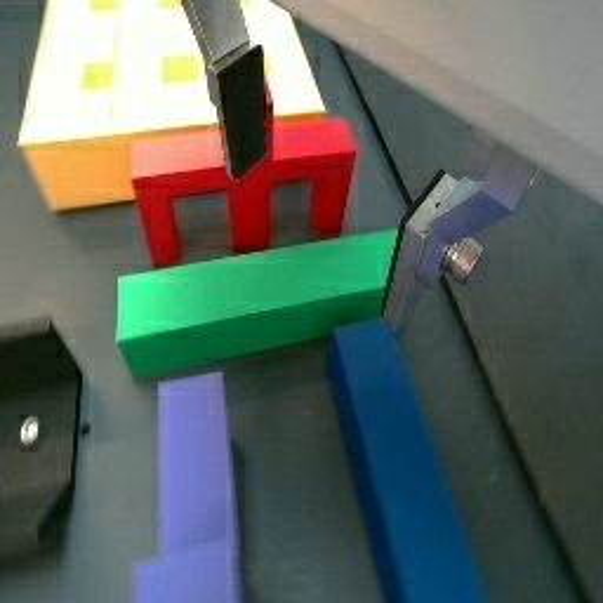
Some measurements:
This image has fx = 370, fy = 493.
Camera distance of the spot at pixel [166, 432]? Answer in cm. 16.3 centimeters
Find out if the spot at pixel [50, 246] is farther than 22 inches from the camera no
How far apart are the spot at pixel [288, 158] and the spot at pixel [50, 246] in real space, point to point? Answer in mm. 194 millimeters
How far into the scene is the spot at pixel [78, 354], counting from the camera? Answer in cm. 24.8 centimeters
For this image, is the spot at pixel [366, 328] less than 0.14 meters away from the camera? no
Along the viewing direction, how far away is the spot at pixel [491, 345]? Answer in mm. 261 millimeters
